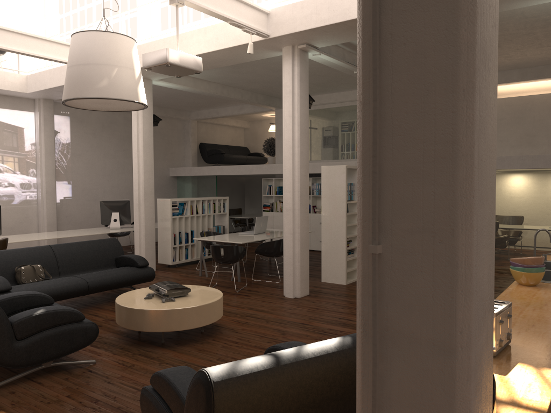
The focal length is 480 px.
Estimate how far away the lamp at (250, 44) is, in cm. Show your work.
Endpoints: (250, 33), (250, 54)
True size: about 36.7 cm
Size in the image = 54 - 33 = 21 px
Depth = focal length * true size / size in the image = 480 * 36.7 / 21 = 838.9 cm
